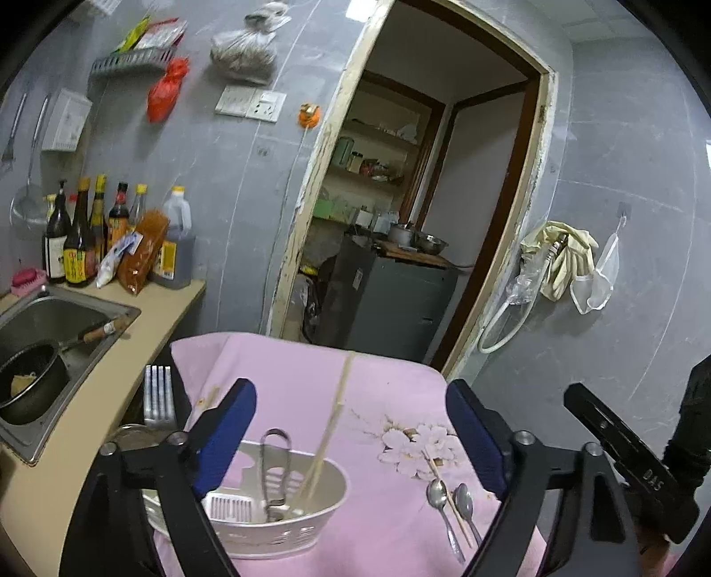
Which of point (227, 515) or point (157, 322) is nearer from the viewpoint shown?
point (227, 515)

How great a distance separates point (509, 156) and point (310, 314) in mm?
1555

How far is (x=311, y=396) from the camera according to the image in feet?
1.42

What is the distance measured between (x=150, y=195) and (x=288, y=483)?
0.76 meters

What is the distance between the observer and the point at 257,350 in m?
0.45

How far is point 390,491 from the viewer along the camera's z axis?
12.07 inches

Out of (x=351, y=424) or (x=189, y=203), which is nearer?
(x=351, y=424)

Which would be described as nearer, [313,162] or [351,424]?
[351,424]

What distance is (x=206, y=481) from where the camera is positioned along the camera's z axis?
2.50 inches

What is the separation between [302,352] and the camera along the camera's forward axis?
0.50 m

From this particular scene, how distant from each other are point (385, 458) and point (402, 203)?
189.9 centimetres

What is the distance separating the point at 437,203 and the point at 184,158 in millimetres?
1570

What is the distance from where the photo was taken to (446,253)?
4.935ft

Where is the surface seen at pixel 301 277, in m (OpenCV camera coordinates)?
(-0.332, -0.217, 1.816)

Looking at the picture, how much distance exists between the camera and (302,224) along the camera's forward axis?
0.70 metres

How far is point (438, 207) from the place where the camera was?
1.68 metres

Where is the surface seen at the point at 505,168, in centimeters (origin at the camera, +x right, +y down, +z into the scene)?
(76.3, -69.5, 105.9)

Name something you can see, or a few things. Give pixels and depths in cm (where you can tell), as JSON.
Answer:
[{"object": "doorway", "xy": [400, 222]}, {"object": "white utensil basket", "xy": [267, 528], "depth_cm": 13.6}, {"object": "fork", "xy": [158, 395], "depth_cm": 16.7}, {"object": "sink", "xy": [58, 320]}, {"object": "pink flowered cloth", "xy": [311, 377], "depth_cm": 46.5}, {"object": "dark pot", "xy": [27, 382]}]
